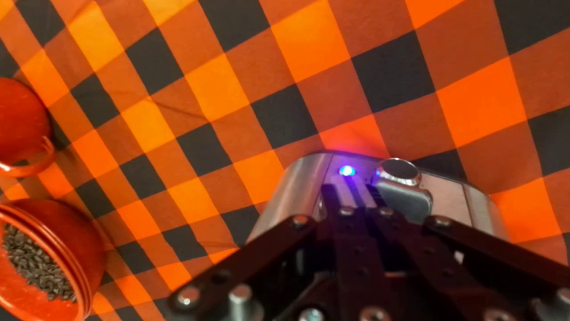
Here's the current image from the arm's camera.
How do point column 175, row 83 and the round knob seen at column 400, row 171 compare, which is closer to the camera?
round knob seen at column 400, row 171
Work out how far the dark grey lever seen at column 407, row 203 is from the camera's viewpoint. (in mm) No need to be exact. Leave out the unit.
165
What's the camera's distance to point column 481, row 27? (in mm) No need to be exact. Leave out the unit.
181
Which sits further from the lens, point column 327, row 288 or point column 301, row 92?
point column 301, row 92
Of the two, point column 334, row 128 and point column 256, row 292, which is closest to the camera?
point column 256, row 292
